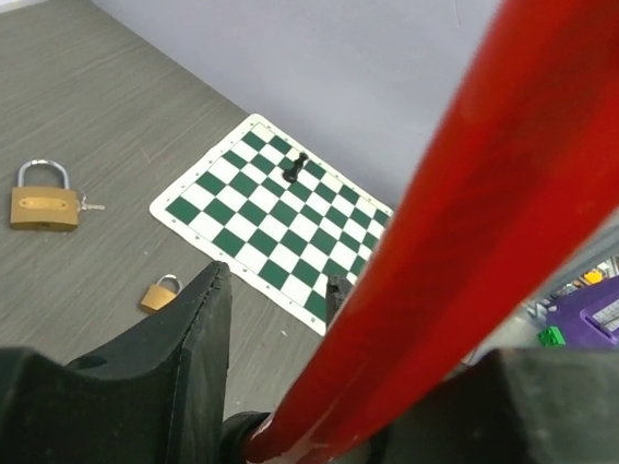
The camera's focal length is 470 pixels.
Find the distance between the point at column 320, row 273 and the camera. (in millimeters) 684 mm, roughly.
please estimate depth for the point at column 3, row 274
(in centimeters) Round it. Approximately 46 cm.
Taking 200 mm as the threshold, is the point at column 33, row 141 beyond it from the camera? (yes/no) Yes.
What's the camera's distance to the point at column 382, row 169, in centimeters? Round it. Roughly 88 cm.
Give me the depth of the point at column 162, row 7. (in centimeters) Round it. Looks like 82 cm.
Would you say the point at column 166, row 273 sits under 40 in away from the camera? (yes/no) Yes.
